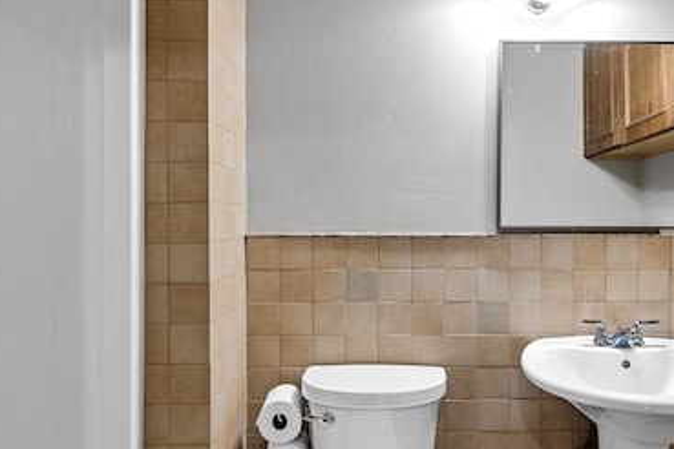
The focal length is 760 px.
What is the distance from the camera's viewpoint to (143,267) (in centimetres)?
165

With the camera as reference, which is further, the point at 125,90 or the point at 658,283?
the point at 658,283

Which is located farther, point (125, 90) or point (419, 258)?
point (419, 258)

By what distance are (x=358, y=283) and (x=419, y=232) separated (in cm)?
22

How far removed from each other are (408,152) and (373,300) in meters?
0.42

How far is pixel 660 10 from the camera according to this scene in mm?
2069

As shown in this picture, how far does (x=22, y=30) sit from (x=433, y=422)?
4.20ft

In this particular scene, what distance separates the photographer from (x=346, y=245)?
2.09 metres

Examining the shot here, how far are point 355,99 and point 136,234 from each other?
78 cm

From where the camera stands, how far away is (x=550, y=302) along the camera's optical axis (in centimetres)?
205

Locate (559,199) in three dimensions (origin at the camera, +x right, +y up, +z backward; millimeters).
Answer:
(611, 67, -2061)

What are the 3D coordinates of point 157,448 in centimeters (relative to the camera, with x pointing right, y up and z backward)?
(-38, -48, -166)

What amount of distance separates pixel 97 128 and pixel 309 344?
839 millimetres

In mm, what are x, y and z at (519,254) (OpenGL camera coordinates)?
(499, -82, -2060)

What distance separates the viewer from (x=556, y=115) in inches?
81.3

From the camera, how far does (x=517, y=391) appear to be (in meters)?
2.06

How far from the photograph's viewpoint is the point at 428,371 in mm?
1958

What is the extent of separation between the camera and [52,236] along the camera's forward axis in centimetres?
158

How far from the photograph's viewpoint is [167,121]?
1650 millimetres

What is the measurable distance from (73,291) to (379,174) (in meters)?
0.88

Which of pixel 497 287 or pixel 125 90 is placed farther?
pixel 497 287
